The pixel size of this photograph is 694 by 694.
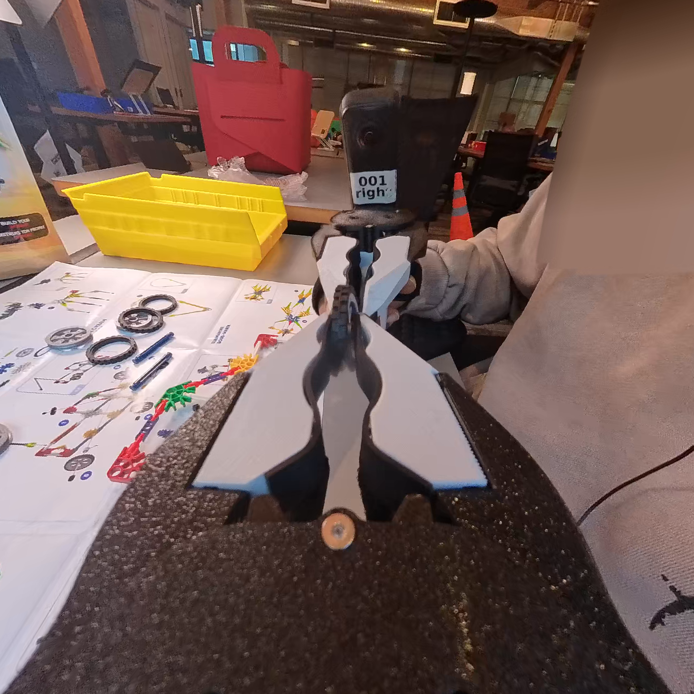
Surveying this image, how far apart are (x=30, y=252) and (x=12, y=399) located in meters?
0.30

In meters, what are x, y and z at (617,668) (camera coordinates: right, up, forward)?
(0.037, -0.044, 0.040)

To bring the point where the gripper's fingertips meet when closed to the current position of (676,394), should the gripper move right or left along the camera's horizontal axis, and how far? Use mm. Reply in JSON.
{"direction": "right", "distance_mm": 170}

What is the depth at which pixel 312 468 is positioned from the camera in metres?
0.07

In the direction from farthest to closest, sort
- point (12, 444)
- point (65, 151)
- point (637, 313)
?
point (65, 151) > point (12, 444) > point (637, 313)

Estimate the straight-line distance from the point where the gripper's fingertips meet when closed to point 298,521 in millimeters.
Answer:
147

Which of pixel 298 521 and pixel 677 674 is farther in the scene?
pixel 298 521

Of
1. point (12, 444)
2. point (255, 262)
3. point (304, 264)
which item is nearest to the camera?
point (12, 444)

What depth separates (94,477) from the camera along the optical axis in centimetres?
21.3

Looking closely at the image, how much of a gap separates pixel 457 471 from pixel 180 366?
1.048 feet

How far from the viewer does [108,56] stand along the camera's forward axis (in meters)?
3.64

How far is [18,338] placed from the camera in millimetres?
322

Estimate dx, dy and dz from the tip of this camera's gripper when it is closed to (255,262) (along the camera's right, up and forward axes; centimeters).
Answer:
(-15.8, 13.2, 35.0)

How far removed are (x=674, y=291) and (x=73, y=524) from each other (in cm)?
39.1

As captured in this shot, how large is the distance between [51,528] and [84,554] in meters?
0.03

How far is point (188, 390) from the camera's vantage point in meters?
0.27

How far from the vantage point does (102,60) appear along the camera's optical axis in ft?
11.56

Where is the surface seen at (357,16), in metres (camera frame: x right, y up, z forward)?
(0.173, 5.358, 4.720)

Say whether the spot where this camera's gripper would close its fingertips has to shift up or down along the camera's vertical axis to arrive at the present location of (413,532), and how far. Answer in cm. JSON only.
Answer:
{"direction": "down", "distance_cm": 4.8}

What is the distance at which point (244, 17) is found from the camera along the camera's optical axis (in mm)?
4959

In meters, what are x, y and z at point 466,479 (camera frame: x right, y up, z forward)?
(0.027, -0.030, 0.065)

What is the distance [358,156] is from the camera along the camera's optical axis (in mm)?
234

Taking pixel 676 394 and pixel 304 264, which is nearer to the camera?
pixel 676 394

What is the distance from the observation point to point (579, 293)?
222 mm

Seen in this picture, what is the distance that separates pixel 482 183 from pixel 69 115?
3646 millimetres

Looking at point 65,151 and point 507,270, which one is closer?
point 507,270

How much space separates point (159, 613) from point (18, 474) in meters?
0.27
